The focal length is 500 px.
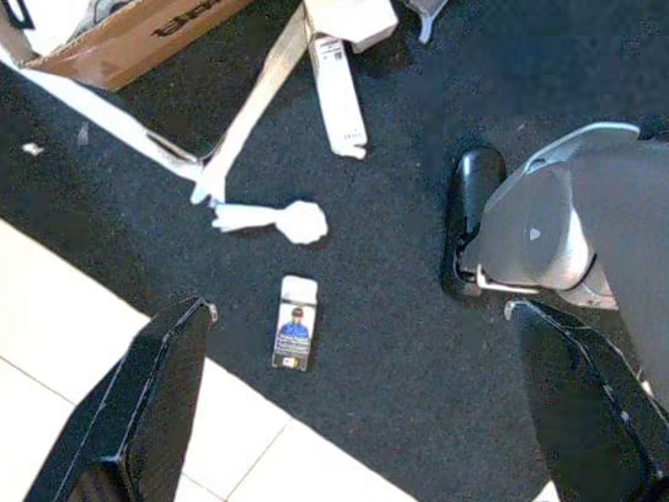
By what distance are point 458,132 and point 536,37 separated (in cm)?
14.3

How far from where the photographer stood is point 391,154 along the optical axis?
619mm

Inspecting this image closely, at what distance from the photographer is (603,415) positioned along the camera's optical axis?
76mm

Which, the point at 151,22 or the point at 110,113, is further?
the point at 110,113

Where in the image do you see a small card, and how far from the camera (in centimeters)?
[298, 322], 64.3 centimeters

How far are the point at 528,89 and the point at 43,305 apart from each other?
2.296 ft

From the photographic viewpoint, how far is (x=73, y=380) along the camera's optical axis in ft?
2.291

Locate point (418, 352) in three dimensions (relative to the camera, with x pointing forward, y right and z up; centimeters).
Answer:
(67.1, 11.5, -13.7)

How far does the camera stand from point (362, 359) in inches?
26.56

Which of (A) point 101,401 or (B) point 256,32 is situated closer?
(A) point 101,401

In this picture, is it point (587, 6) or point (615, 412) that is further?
point (587, 6)

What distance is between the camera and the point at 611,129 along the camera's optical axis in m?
0.278

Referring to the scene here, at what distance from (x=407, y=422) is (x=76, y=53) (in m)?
0.593

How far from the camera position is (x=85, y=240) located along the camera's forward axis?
64.8 centimetres

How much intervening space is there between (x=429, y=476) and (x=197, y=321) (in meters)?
0.703

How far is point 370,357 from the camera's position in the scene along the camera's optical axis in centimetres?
67.4

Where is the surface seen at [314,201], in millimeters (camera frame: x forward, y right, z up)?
(631, -25, 65)

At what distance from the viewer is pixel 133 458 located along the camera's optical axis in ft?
0.222

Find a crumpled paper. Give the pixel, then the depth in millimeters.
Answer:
(290, 220), 610 millimeters
